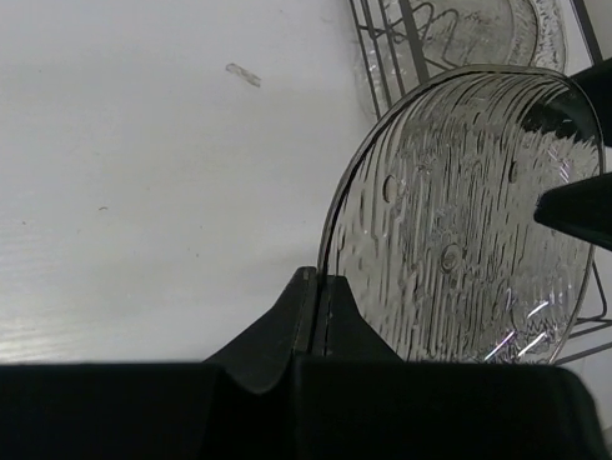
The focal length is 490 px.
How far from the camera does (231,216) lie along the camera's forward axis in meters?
0.366

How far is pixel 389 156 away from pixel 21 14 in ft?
1.014

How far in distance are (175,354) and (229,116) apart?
0.183 metres

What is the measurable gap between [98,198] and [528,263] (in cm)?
26.5

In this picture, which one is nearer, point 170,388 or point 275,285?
point 170,388

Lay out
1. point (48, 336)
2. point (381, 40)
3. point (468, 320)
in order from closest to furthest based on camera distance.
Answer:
point (468, 320) → point (48, 336) → point (381, 40)

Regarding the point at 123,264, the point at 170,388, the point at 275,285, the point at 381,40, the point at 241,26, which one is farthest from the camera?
the point at 381,40

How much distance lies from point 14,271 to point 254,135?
0.622ft

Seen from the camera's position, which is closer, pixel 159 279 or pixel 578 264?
pixel 578 264

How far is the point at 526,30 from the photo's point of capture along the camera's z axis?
378 millimetres

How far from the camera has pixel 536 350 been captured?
0.681 ft

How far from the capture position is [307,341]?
0.301ft

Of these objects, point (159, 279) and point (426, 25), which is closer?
point (159, 279)

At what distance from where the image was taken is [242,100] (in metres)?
0.399

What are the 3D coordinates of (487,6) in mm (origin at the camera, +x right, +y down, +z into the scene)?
(150, -185, 393)

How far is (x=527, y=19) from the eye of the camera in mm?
379

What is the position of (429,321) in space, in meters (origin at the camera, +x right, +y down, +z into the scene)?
(0.045, 0.034, 0.178)

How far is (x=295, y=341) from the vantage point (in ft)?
0.300

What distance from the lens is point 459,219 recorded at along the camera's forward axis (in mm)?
178

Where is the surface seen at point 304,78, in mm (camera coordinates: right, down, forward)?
(-1, -134, 433)

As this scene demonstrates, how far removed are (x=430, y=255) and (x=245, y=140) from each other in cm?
24.7

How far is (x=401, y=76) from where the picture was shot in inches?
17.82

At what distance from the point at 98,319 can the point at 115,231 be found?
57mm
